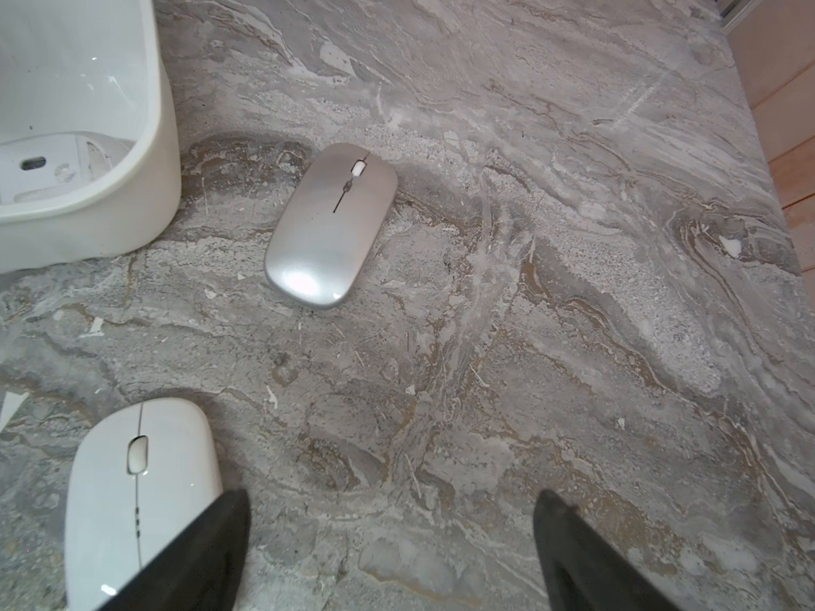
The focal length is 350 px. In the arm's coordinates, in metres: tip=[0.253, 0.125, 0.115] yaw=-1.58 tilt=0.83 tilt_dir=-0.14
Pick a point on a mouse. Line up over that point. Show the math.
Mouse: pixel (336, 210)
Going straight down, the gripper lands at: (363, 478)
Offset right in the image ~ -0.025 m
Offset up in the image ~ 0.141 m
Image right, in the arm's axes = (cos(yaw), sin(yaw)) = (cos(-1.58), sin(-1.58)) = (-0.009, -1.000)
Image up, in the arm's axes = (-sin(yaw), cos(yaw)) = (1.000, -0.009)
Move = offset right * image right + offset up * image up = -0.025 * (-0.009, -1.000) + 0.141 * (1.000, -0.009) = (0.141, 0.024) m
Goal = tip + move = (0.253, 0.125) + (0.141, 0.024) = (0.394, 0.149) m
Distance to move = sqrt(0.141**2 + 0.024**2) = 0.143 m
Lined up before moving (within 0.02 m)? 0.143 >= 0.02, so no
